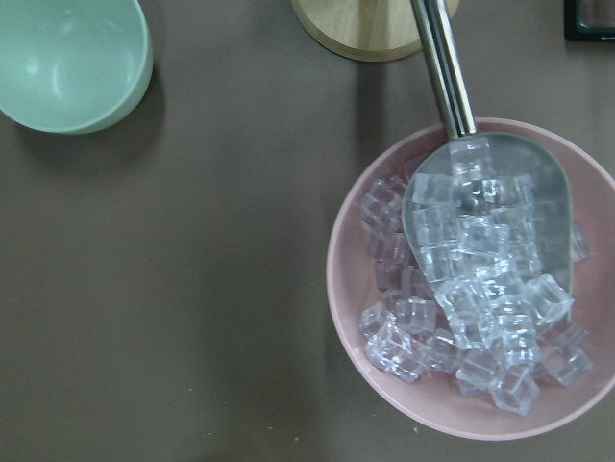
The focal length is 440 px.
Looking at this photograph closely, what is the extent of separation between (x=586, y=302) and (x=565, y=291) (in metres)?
0.052

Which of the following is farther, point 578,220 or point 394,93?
point 394,93

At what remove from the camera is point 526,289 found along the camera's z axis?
28.6 centimetres

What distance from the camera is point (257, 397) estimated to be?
375 mm

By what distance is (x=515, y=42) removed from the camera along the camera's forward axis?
0.383 meters

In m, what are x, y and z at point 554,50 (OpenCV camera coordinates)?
(0.212, -0.154, 0.381)

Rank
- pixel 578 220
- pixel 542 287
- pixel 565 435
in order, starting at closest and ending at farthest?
pixel 542 287 → pixel 578 220 → pixel 565 435

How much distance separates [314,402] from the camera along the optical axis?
0.373 m

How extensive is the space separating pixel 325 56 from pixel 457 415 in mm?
302

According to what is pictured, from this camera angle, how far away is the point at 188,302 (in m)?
0.381

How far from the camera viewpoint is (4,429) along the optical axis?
0.380 metres

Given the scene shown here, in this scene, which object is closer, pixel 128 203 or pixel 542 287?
pixel 542 287

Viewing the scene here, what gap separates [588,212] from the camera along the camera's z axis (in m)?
0.308

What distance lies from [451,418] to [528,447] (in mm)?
127

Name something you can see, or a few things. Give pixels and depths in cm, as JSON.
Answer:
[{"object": "mint-green bowl", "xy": [67, 58], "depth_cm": 38.7}, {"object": "metal scoop", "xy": [486, 207], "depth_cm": 29.0}]

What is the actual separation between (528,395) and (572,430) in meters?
0.118

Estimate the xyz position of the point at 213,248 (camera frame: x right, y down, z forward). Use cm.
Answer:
(-8.2, 1.7, 38.3)

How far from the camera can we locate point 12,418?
38.1 cm
